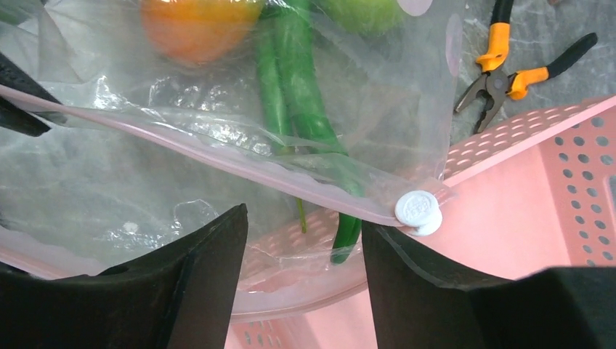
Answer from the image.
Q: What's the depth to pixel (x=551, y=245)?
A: 291 millimeters
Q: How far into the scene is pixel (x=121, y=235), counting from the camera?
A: 224 millimeters
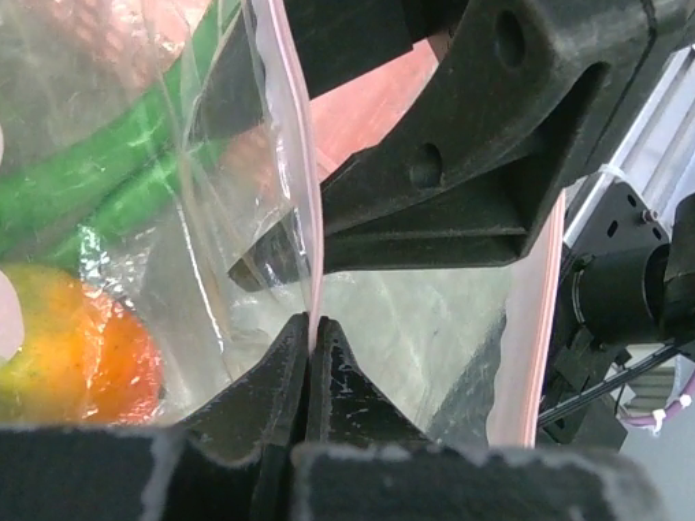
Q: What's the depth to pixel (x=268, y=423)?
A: 82 millimeters
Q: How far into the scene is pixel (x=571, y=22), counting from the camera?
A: 76 millimeters
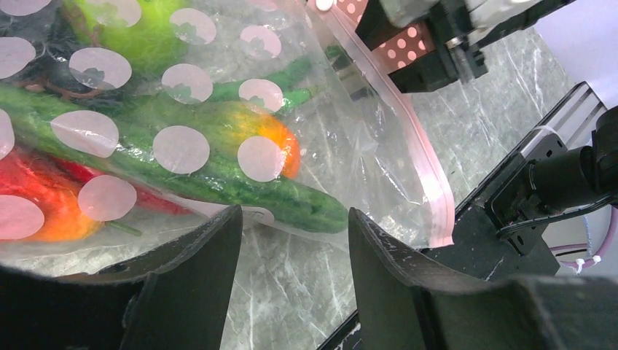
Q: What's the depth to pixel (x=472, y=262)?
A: 315 millimeters
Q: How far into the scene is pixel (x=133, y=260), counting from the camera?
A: 83 millimeters
